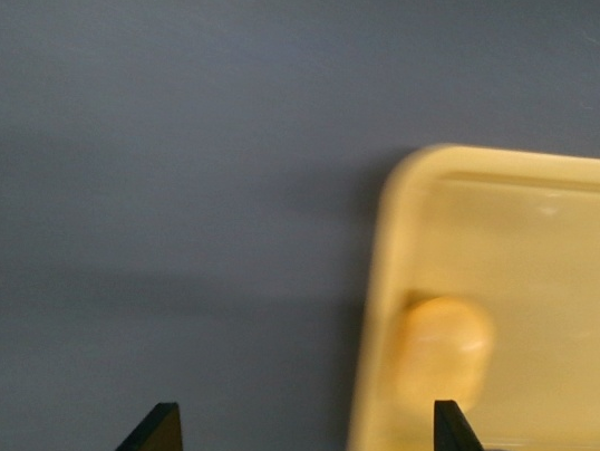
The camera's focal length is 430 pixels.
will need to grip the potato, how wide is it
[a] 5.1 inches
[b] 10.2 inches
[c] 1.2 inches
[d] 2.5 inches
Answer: d
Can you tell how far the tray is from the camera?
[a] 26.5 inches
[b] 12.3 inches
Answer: b
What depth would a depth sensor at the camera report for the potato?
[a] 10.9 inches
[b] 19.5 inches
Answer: a
